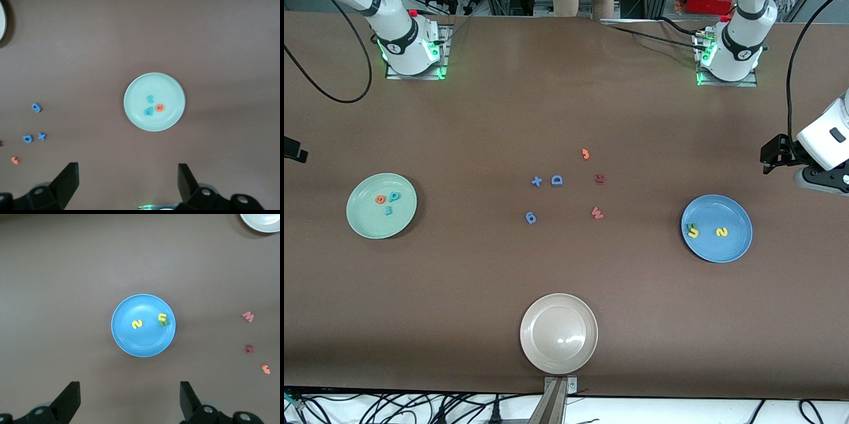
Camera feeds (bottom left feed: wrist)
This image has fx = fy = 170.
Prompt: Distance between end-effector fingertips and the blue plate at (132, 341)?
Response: Something like 38.2 centimeters.

